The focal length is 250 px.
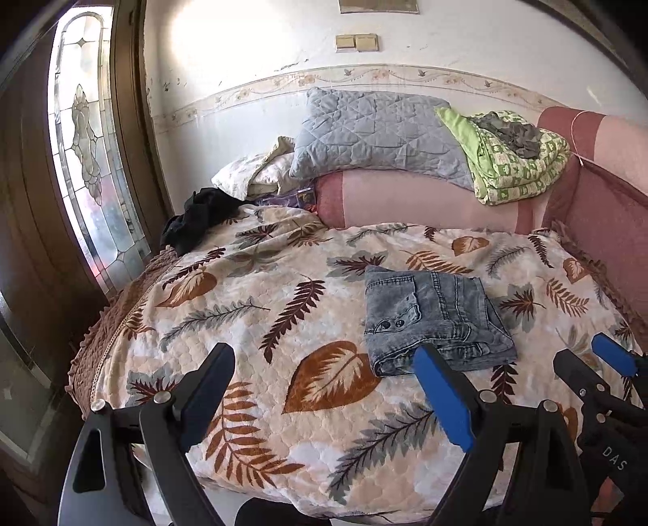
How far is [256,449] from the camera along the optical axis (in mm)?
248

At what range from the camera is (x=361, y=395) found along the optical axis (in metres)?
0.302

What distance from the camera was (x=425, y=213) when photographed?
71.8 centimetres

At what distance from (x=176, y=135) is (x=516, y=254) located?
60.10 inches

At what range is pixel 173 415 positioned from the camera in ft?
0.206

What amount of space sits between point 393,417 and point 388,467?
0.067 m

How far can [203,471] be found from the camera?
0.224m

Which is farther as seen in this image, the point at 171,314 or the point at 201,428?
the point at 171,314

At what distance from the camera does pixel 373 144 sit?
0.656 meters

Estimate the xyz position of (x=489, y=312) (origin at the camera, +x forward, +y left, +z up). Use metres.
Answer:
(0.357, -0.286, -0.059)

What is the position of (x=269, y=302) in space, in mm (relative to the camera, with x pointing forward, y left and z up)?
(479, 105, -46)

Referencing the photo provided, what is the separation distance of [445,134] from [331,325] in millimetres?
674

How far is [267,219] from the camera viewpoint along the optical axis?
0.775m

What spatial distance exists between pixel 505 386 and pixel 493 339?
0.078 metres

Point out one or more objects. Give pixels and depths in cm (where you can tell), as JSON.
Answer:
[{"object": "black garment", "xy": [199, 219], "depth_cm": 74.1}, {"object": "grey quilted pillow", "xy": [377, 134], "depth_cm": 65.3}, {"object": "pink bolster", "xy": [425, 202], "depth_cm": 70.5}, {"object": "glass-panelled door", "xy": [85, 162]}, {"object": "green patterned blanket", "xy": [519, 162], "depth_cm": 49.8}, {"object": "leaf-patterned bedspread", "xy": [251, 308], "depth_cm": 46.0}]

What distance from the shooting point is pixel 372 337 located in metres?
0.351

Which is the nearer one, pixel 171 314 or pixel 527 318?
pixel 527 318

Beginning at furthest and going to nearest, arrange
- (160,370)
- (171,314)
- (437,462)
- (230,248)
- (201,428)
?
(230,248) > (171,314) > (160,370) > (437,462) > (201,428)
